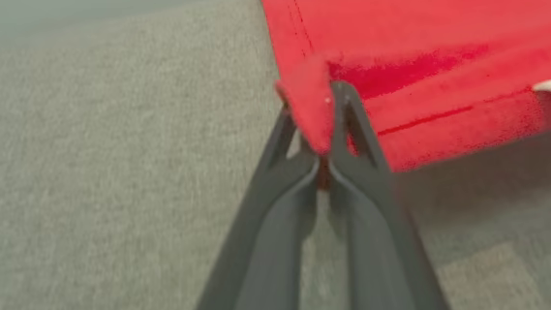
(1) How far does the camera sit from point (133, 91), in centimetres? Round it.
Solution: Approximately 21 cm.
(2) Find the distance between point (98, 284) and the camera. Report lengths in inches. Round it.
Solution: Approximately 6 in.
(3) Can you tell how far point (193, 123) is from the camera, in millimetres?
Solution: Approximately 186 mm.
